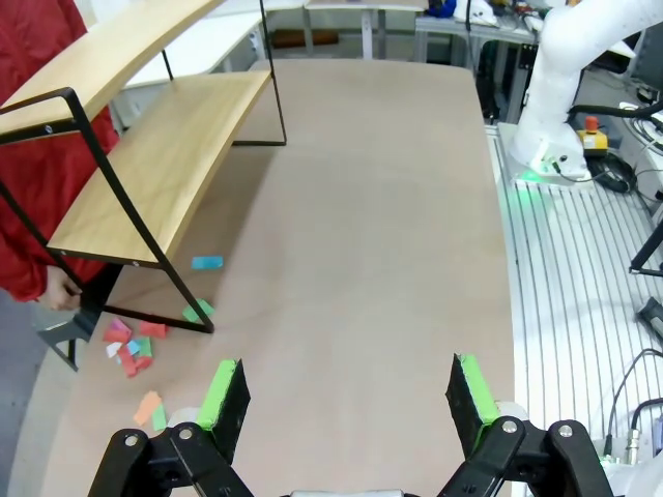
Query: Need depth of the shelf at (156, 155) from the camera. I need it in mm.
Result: 458 mm
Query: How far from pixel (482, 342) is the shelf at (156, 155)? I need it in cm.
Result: 49.5 cm
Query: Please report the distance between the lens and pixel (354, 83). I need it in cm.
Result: 84.3 cm
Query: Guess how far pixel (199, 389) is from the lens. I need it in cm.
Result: 43.1 cm
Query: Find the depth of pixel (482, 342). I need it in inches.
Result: 17.6 in
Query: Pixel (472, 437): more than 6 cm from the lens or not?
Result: yes
